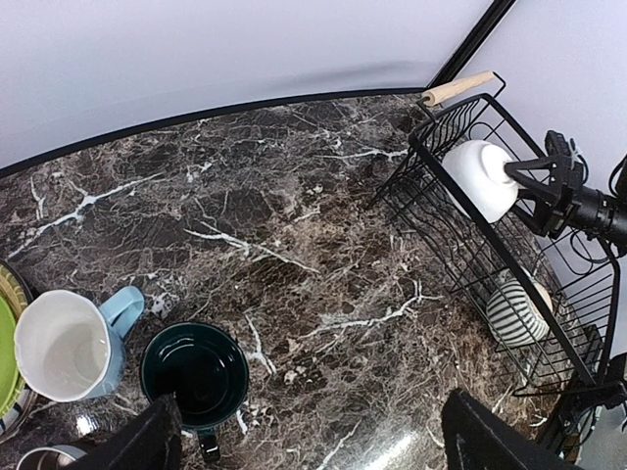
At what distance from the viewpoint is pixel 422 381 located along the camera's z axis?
1.273ft

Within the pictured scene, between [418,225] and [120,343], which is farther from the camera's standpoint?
[418,225]

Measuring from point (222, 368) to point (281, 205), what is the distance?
22.2 centimetres

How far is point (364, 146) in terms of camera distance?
549mm

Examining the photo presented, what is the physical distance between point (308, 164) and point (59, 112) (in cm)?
36.2

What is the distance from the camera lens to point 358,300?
0.413 m

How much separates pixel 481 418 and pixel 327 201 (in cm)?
41.0

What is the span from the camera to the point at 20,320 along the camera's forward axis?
0.602 feet

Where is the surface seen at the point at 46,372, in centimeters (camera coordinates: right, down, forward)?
(-19.4, 10.2, 18.5)

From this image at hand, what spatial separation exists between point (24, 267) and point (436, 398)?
530 millimetres

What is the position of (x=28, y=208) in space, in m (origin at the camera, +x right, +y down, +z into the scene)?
(-0.342, -0.035, 0.318)

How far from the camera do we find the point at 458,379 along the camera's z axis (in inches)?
15.95

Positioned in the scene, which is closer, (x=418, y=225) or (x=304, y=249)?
(x=304, y=249)

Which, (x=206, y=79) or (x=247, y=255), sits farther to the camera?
(x=206, y=79)

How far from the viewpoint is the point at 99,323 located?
0.682ft

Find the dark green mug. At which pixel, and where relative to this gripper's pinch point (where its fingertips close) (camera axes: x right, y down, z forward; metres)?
(193, 374), offset (-0.115, 0.085, 0.215)

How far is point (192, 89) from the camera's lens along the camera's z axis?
0.442 metres

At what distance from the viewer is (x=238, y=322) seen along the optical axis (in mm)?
353
